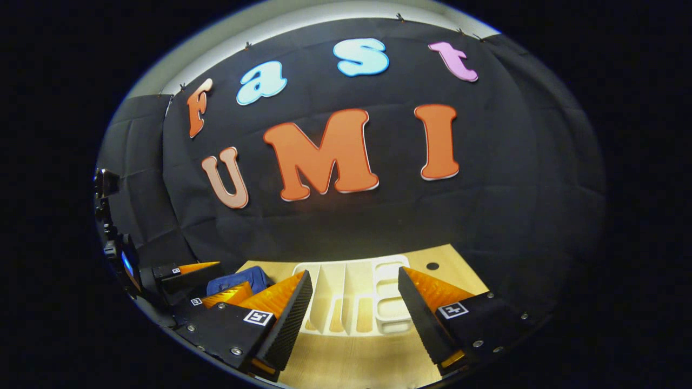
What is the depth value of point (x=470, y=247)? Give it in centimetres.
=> 62.7 centimetres
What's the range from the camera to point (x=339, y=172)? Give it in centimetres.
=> 51.8 centimetres
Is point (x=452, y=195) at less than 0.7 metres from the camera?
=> Yes
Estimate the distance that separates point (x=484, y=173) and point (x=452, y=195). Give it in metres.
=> 0.176 metres
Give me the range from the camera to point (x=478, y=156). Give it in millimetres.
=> 479 millimetres
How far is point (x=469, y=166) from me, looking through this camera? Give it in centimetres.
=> 49.4 centimetres
